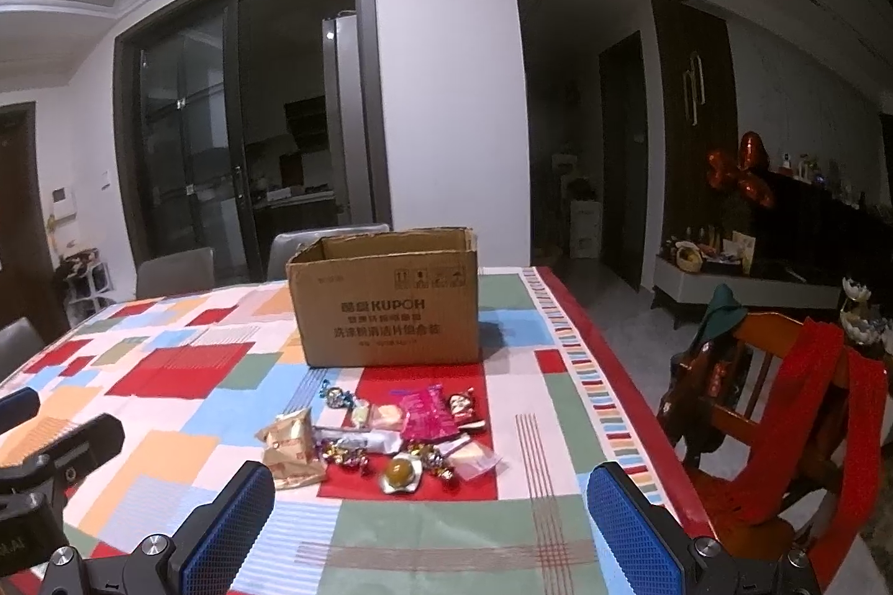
The move from the open cardboard box @ column 389, row 300 to the yellow jelly cup @ column 399, row 473 in camera left/right, up/down and forward/back is 2.3 cm to the right, 16.4 cm down and 13.5 cm back.
From the yellow jelly cup @ column 399, row 473, the spot where the pink packet @ column 426, row 415 is lies, in the camera's frame, 2.2 cm to the right, 4.2 cm up and 5.1 cm forward.
